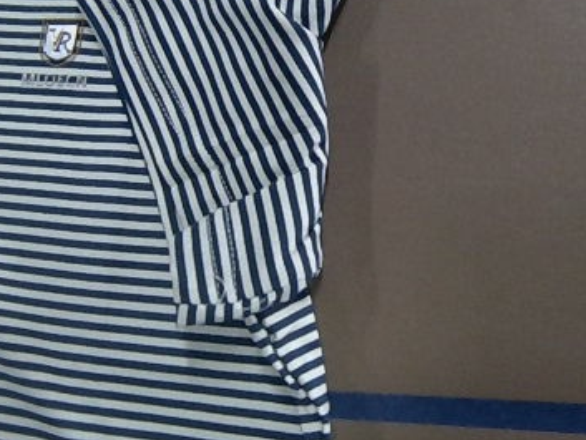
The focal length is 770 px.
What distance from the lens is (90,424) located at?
0.310 metres

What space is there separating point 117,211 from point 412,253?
0.121 m

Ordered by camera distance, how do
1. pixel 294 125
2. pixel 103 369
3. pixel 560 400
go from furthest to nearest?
1. pixel 103 369
2. pixel 294 125
3. pixel 560 400

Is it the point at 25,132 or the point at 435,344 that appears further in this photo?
the point at 25,132

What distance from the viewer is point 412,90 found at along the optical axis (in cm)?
29.1

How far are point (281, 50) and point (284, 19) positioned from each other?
1.2 centimetres

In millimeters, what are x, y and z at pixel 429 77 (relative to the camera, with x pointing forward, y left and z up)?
(290, -52, 55)

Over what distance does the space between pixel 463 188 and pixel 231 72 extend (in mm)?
102

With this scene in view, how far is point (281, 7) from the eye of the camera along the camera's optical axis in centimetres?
29.3

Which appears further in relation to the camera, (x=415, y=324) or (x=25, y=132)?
(x=25, y=132)

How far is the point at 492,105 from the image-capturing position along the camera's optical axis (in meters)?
0.280

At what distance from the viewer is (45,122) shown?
1.109 ft

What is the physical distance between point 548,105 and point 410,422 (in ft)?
0.411

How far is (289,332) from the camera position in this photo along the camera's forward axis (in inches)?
11.06

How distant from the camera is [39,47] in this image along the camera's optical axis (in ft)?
1.129

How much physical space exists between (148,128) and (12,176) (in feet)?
0.218

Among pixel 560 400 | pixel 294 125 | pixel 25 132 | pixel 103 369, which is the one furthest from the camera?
pixel 25 132

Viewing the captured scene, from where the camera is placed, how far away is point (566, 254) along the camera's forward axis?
0.265 metres

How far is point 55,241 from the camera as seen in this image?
1.075 feet

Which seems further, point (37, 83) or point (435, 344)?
point (37, 83)

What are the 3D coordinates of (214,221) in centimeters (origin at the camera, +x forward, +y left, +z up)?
(28.8, 2.8, 0.0)

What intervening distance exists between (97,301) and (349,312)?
102mm

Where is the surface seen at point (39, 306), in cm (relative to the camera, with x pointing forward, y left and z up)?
(32.5, 10.1, -3.4)
